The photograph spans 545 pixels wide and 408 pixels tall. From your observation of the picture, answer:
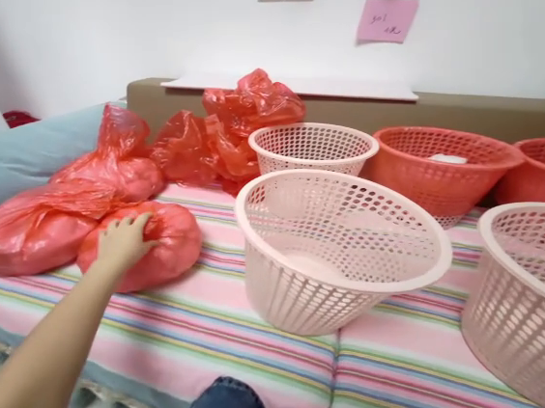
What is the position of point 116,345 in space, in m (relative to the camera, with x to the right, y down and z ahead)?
(-0.256, 0.297, 0.549)

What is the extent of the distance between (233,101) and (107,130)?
35.8 centimetres

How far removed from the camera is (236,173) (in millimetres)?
727

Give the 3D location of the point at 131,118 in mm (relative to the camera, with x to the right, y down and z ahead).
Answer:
(-394, -312, 784)

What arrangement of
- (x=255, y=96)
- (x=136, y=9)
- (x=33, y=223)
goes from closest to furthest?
(x=33, y=223) < (x=255, y=96) < (x=136, y=9)

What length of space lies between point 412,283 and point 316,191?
0.256 metres

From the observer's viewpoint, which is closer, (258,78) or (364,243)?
(364,243)

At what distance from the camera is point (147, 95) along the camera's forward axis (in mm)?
963

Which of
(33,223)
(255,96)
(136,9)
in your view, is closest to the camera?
(33,223)

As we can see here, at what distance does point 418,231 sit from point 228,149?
0.399 m

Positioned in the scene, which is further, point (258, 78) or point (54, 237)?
point (258, 78)

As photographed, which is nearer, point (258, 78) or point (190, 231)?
point (190, 231)

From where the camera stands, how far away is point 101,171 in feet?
2.509

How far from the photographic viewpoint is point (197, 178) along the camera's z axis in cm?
88.5

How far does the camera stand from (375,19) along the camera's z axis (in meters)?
0.798

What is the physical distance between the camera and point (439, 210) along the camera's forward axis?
0.780 m

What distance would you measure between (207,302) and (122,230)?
244 millimetres

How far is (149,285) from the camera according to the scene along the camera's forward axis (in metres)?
0.602

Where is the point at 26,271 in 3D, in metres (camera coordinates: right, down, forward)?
(-0.485, 0.175, 0.607)

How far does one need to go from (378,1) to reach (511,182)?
0.707 m

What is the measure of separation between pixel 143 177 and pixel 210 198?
213mm

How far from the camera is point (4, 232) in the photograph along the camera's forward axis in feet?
1.857

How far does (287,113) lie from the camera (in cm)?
77.0
